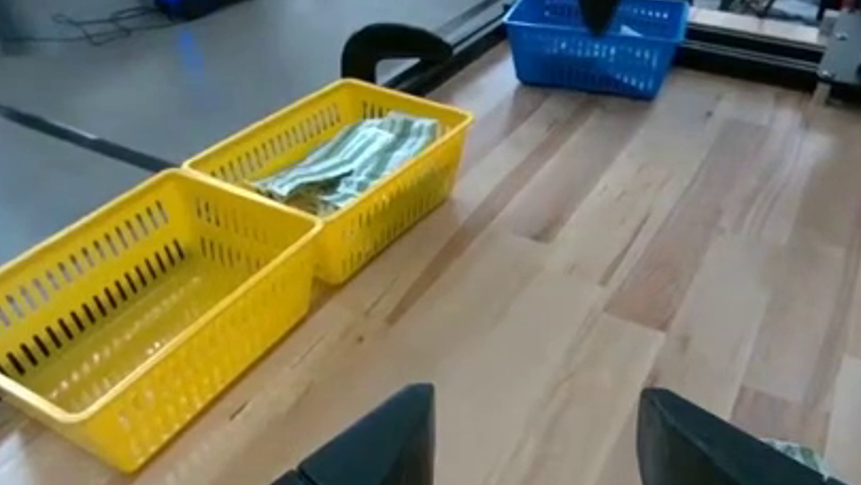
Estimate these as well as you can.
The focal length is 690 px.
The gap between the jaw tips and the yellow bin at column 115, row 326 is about 33.5 centimeters.
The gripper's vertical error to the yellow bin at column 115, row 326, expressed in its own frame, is 7.9 centimeters down.
